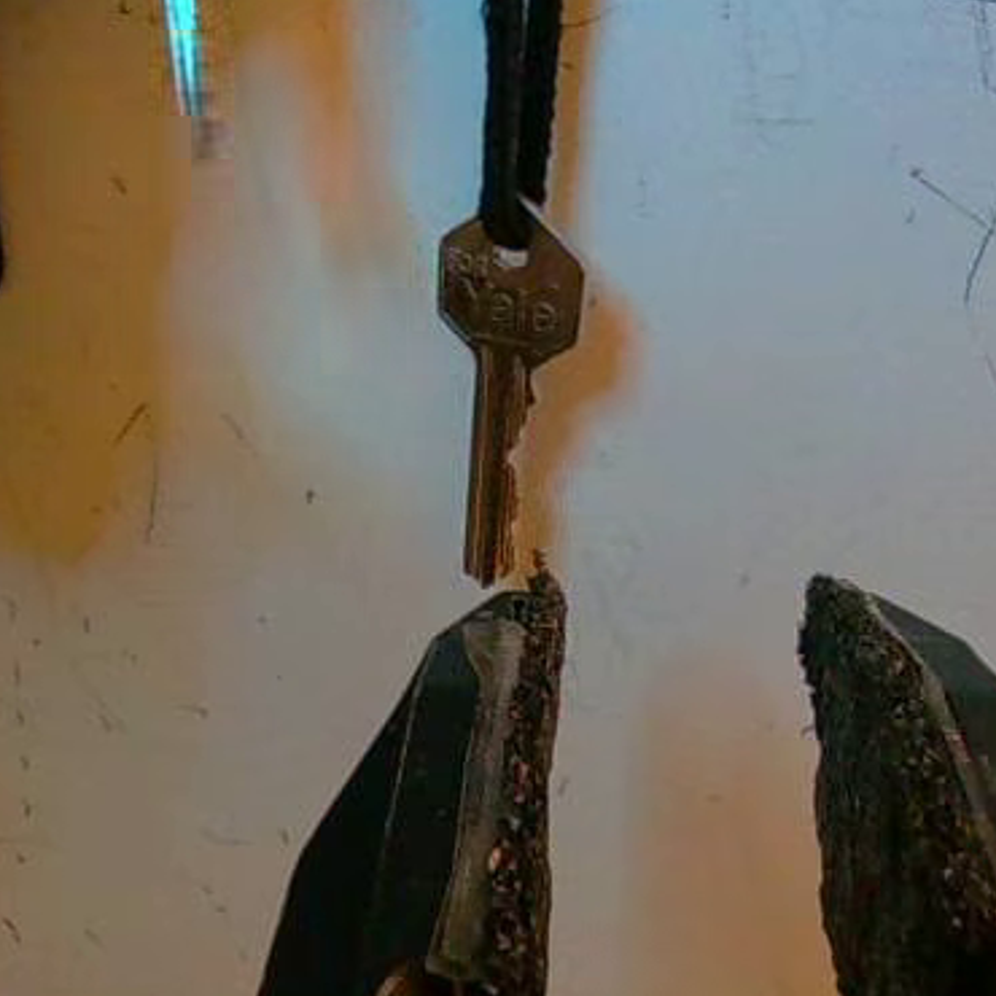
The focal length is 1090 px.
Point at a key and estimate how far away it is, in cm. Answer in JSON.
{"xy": [510, 302], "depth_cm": 14.5}
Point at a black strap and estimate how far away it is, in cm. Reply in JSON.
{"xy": [520, 25], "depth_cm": 13.1}
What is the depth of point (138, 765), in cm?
19.1
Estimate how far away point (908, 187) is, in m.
0.134
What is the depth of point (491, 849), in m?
0.074
